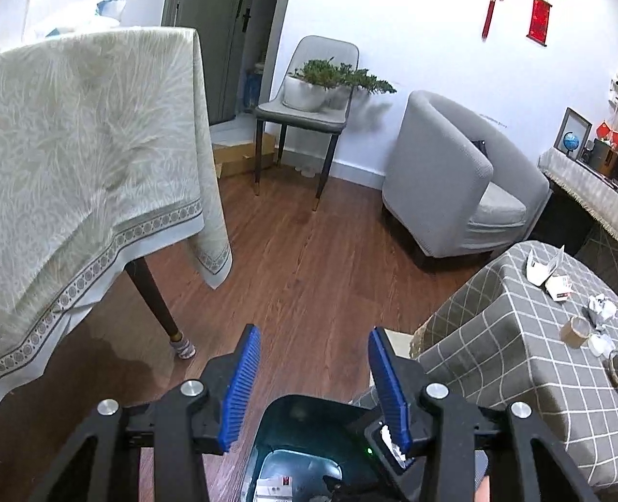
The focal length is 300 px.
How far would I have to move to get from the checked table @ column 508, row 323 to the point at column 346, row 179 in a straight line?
Roughly 162.5 centimetres
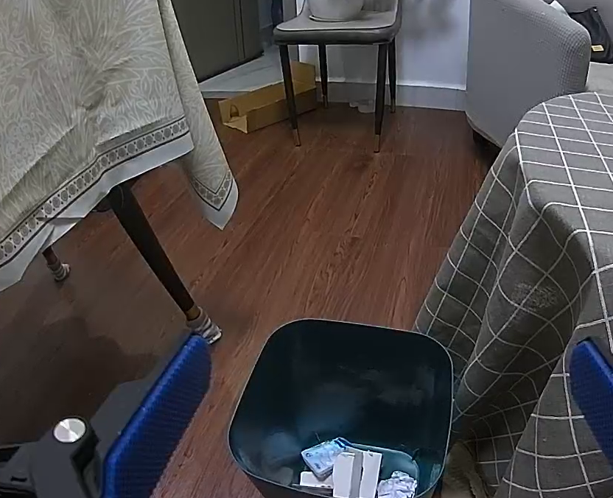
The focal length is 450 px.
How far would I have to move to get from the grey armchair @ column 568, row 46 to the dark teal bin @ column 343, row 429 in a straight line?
Roughly 96.4 centimetres
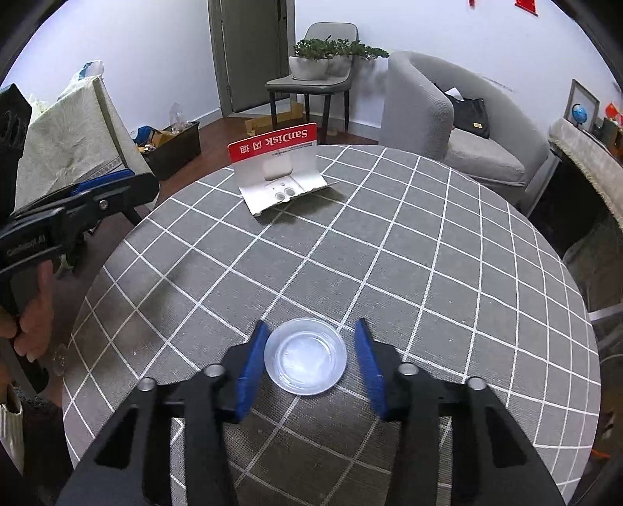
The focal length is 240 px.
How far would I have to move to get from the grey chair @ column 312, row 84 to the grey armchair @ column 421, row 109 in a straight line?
Roughly 64.9 centimetres
